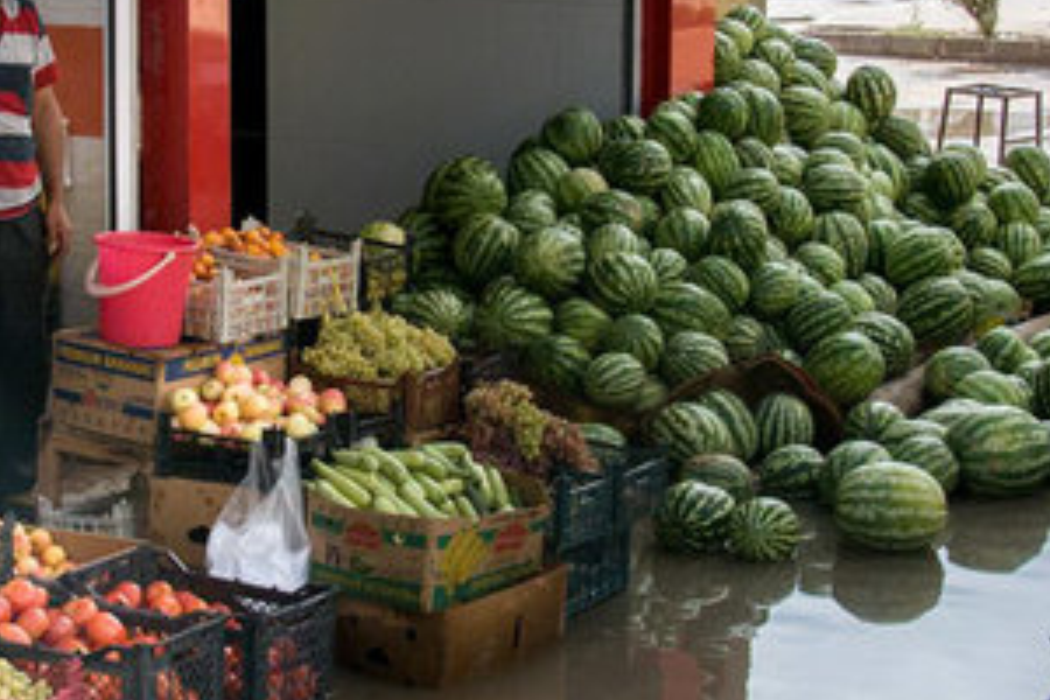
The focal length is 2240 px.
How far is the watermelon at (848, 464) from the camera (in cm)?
830.5
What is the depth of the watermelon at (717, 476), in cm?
825.8
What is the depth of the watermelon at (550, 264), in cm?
937.5
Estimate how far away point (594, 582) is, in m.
7.332
